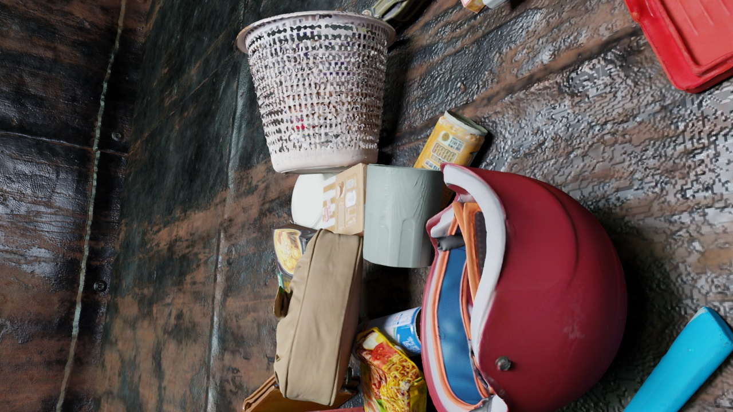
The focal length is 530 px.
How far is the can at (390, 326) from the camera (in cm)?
64.3
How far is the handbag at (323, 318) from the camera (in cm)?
64.0
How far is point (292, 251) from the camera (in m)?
0.811
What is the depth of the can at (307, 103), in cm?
90.8
